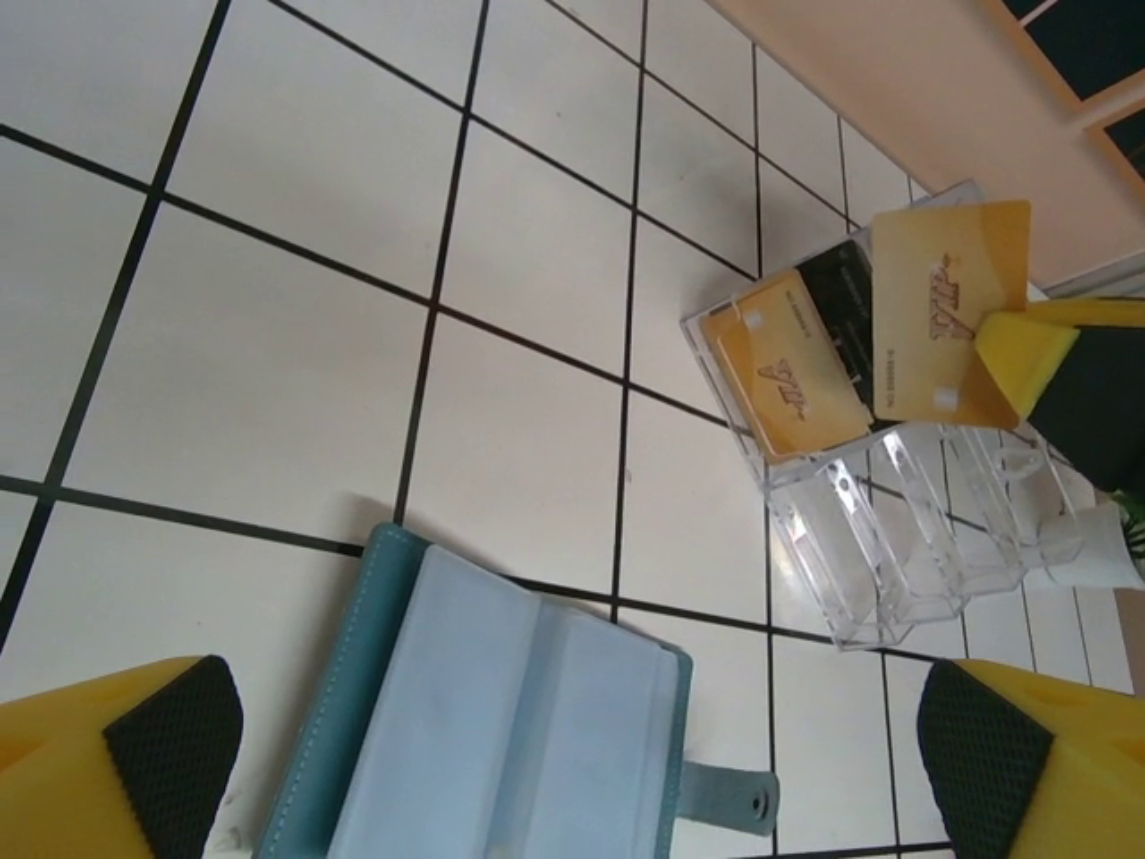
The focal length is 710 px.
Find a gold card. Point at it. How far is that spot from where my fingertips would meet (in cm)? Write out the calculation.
Where the fingertips would meet: at (579, 691), depth: about 9.4 cm
Gold card: at (952, 263), depth: about 26.0 cm
Forward = object depth - fingertip depth = 26.0 - 9.4 = 16.6 cm
Right of the fingertips: about 14.1 cm
Down from the fingertips: about -9.7 cm
Total distance = sqrt(forward^2 + right^2 + down^2) = sqrt(16.6^2 + 14.1^2 + (-9.7)^2) = 23.8 cm
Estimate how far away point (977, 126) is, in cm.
59.3
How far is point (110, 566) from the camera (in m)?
0.193
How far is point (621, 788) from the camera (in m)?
0.262
